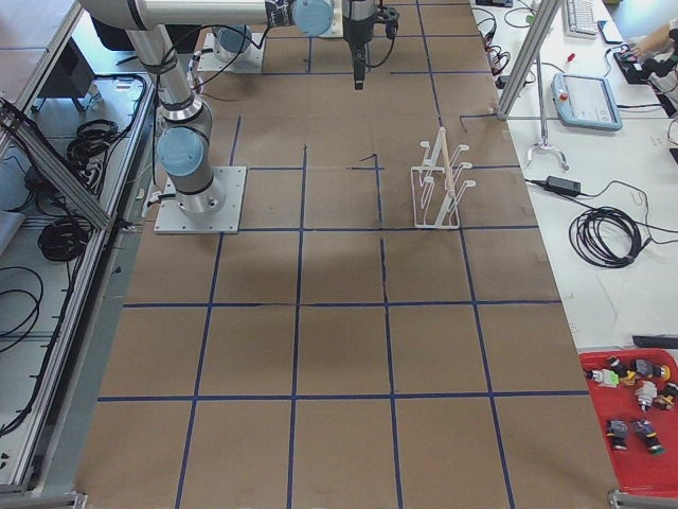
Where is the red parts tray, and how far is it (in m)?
(627, 385), 1.008 m
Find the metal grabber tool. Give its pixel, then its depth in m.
(545, 144), 1.433 m
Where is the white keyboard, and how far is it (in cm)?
(577, 22), 176.2 cm
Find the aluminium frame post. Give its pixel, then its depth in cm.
(541, 22), 110.5 cm
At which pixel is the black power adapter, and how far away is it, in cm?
(554, 182), 133.2 cm
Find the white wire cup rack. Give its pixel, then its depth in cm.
(439, 188), 123.4 cm
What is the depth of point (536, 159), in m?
1.41
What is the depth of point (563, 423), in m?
0.91
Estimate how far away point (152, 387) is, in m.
0.96
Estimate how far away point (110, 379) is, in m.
0.97
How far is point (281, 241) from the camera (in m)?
1.16
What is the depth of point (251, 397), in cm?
94.9
